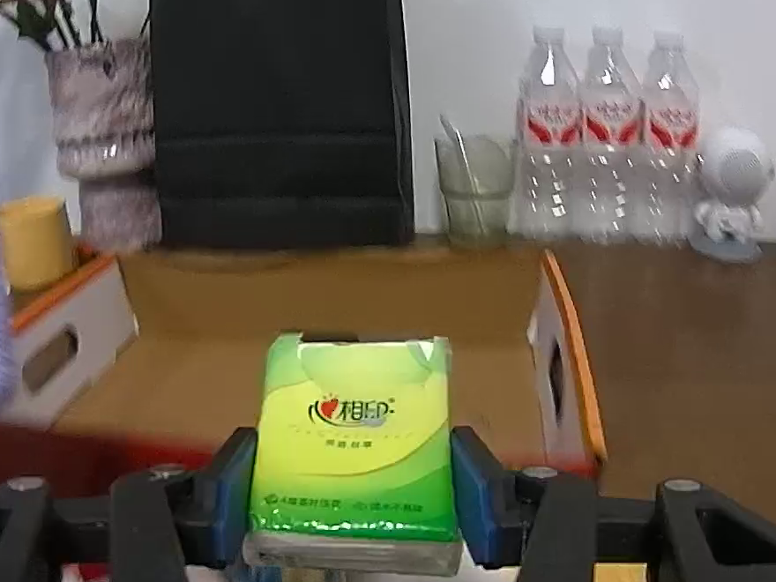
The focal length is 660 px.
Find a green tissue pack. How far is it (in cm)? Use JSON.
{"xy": [350, 485], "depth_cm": 12.0}
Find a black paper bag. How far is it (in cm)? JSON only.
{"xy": [281, 107], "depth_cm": 61.0}
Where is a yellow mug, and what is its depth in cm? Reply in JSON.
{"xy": [36, 242], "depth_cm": 62.5}
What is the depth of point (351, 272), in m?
0.466
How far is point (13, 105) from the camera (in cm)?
80.3
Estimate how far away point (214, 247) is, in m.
0.673
